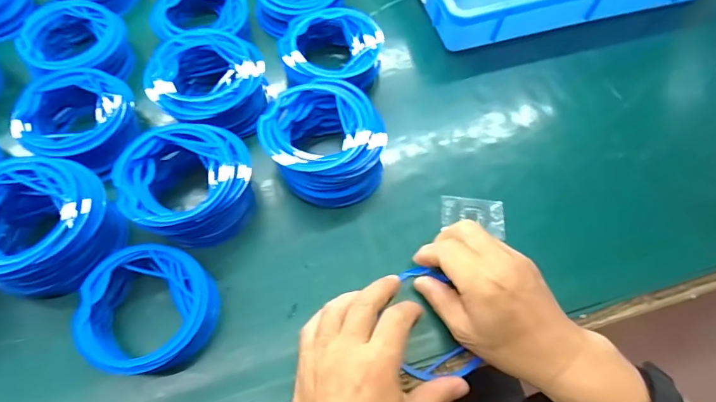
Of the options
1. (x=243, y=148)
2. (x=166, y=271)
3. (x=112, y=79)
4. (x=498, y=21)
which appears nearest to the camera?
(x=166, y=271)

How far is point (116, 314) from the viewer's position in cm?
33.9

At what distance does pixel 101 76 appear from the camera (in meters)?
0.404

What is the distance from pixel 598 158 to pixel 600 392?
25.0 centimetres

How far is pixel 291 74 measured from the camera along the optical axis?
430 millimetres

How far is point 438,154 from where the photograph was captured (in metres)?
0.422

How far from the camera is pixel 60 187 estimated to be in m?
0.332

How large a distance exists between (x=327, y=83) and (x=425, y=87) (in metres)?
0.143

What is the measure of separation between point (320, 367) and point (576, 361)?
0.177 metres

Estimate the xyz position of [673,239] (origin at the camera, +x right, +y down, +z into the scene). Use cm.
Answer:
(29.7, 3.7, 39.5)

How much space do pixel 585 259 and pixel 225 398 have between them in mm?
338

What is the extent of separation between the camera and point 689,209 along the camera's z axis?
0.409m

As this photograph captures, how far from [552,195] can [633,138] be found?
126 mm

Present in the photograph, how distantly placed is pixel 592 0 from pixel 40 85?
0.588 m

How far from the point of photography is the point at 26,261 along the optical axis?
30.3 centimetres

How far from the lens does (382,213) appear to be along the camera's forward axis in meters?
0.390

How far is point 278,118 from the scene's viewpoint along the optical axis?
0.385 metres

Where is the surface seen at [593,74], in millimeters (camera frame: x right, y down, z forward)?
(269, -145, 482)

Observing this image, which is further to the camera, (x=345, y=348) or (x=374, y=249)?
(x=374, y=249)

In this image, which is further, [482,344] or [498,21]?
[498,21]

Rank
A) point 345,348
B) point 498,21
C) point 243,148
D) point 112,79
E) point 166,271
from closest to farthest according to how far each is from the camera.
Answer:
point 345,348 < point 166,271 < point 243,148 < point 112,79 < point 498,21

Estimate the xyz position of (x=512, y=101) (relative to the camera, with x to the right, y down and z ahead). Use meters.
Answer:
(0.169, -0.109, 0.460)

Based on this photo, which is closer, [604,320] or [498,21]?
[604,320]
